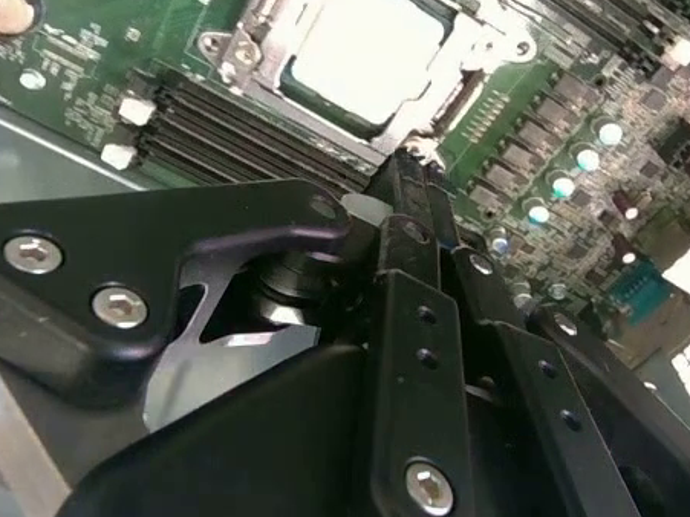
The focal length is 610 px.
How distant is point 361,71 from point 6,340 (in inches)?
6.38

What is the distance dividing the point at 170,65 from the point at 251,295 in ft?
0.464

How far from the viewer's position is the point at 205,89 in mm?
221

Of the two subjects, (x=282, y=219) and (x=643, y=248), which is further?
(x=643, y=248)

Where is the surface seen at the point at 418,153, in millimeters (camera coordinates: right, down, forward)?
(28, -39, 225)

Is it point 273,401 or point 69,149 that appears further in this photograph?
point 69,149

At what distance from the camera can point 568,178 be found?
0.228 m

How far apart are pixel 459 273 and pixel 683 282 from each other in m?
0.152

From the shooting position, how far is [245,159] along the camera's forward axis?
23.7 cm

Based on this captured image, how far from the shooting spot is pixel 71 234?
0.076m

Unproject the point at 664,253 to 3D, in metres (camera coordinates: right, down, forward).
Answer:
(0.124, -0.002, 0.230)

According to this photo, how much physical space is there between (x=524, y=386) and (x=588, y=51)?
0.526 feet

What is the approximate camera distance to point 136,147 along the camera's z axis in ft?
0.735

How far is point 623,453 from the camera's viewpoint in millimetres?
98

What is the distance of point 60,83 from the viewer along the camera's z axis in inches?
8.79

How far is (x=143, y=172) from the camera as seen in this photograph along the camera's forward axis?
9.52 inches

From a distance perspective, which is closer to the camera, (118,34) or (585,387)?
(585,387)
